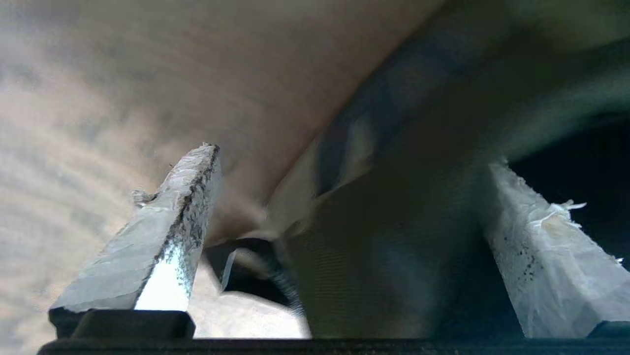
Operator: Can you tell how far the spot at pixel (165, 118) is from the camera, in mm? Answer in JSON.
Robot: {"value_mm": 166}
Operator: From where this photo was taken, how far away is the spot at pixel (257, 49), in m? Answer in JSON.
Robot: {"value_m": 0.158}
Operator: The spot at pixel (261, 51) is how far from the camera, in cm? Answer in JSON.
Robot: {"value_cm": 15.9}
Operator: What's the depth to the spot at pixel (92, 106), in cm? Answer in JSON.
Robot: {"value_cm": 15.4}
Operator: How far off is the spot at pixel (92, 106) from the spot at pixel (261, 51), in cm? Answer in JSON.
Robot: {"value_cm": 8.8}
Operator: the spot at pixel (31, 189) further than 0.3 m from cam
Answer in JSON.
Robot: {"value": false}
